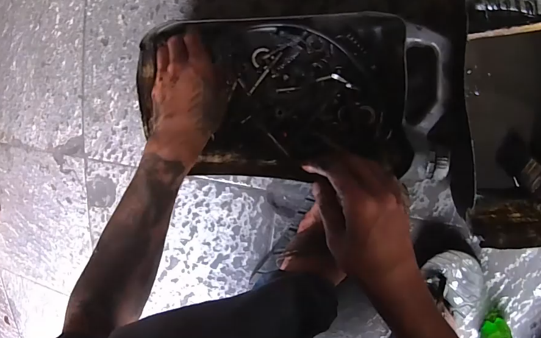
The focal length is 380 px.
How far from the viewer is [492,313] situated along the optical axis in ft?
1.562

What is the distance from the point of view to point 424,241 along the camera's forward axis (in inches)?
18.23

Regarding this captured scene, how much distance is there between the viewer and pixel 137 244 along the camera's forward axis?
32.4cm

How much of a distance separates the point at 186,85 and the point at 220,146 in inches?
5.38

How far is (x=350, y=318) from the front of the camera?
52.7cm

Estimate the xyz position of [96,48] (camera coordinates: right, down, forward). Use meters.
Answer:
(-0.241, -0.174, 0.468)

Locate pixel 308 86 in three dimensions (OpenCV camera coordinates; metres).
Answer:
(0.044, -0.096, 0.428)

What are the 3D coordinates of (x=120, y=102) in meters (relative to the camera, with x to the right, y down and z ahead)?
(-0.206, -0.095, 0.487)

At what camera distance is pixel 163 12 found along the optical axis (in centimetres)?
43.9

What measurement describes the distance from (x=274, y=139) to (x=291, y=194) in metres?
0.093

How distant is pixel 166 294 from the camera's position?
1.874ft

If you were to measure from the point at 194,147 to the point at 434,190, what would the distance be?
0.990 feet

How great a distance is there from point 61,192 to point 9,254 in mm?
251

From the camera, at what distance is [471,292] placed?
17.99 inches

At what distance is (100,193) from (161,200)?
26.0cm

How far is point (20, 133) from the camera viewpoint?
20.89 inches

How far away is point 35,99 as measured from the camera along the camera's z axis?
507 mm
